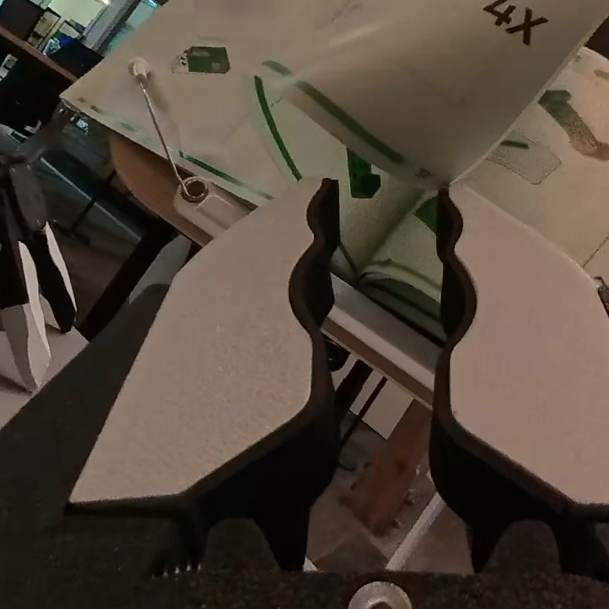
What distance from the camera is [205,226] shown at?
0.257 m

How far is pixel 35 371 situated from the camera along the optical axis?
38.6 centimetres

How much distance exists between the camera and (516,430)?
70mm

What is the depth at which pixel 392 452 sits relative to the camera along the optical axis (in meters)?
2.348

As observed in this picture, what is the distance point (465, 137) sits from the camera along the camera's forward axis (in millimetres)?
120

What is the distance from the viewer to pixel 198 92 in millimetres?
279

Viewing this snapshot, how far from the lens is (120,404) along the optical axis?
79mm

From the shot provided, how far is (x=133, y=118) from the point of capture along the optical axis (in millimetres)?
282

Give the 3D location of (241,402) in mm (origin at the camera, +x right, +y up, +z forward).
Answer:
(-7, -12, 78)

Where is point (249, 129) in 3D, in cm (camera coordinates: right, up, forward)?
(-2.4, 8.3, 26.0)

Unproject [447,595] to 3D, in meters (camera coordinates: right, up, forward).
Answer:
(0.013, -0.026, 0.054)

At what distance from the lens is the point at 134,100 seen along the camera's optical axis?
0.287 m
